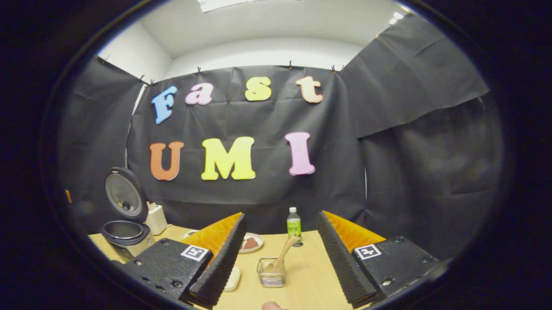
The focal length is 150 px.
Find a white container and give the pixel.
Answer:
[156, 218]

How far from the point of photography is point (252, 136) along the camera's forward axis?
95.2 cm

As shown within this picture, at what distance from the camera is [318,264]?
0.384m

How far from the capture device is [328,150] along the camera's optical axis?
3.089 ft

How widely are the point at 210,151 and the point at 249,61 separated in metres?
1.002

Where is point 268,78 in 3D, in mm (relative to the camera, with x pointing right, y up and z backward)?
(-64, 688, -1047)

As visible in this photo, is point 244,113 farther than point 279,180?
Yes

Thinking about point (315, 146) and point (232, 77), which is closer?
point (315, 146)

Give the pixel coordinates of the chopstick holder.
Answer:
(273,277)

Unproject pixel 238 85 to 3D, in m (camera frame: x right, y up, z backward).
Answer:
(-0.293, 0.605, -1.013)

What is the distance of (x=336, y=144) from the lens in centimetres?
94.5

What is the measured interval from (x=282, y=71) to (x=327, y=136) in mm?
726

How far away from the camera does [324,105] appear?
3.254 feet

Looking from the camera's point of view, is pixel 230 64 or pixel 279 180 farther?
pixel 230 64

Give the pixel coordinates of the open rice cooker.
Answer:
[126,236]

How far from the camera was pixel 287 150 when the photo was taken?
91.7 cm

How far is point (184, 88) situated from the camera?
961 mm

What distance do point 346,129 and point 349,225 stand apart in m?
0.997

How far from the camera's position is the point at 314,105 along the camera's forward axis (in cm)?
100.9

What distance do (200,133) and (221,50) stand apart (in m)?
1.437
